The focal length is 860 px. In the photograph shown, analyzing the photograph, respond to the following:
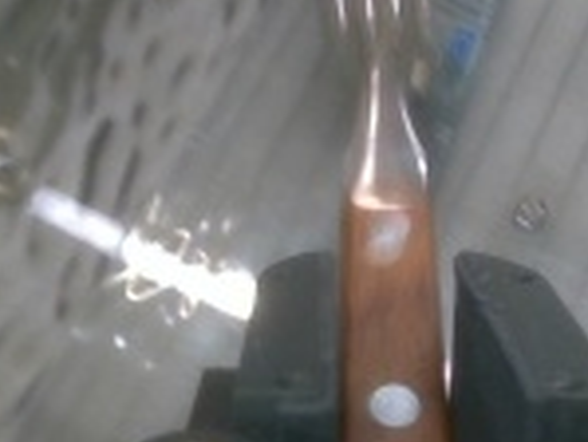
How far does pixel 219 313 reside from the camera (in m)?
0.178

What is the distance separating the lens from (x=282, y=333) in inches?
3.33

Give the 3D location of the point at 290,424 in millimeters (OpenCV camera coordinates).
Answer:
(0, 17, 72)

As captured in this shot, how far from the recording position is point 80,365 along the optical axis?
17.5 cm

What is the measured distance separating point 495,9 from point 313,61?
4.4cm

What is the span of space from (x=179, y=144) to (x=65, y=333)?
1.89 inches

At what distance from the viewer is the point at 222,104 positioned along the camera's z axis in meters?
0.195

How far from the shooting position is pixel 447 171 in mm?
186

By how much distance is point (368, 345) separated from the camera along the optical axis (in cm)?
9.4

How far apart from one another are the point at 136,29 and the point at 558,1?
9.9 centimetres

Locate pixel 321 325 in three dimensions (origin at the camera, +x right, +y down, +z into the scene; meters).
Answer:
(0.003, 0.010, 0.085)

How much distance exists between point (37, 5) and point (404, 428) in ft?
0.419

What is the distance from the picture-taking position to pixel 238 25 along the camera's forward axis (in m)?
0.202

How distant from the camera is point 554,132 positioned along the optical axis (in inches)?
7.41

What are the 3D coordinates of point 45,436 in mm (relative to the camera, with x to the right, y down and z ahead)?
(-50, 43, 171)

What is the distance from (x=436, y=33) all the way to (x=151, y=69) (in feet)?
0.215

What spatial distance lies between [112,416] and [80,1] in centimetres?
9.1

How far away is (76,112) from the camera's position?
19.7cm
